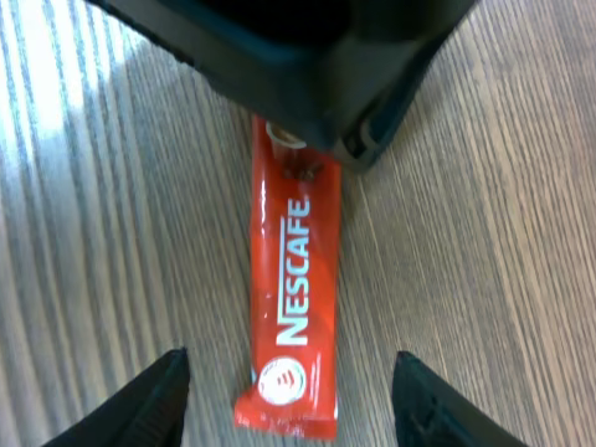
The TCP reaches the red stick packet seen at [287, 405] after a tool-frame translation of 0.00 m to the left, 0.04 m down and 0.02 m forward.
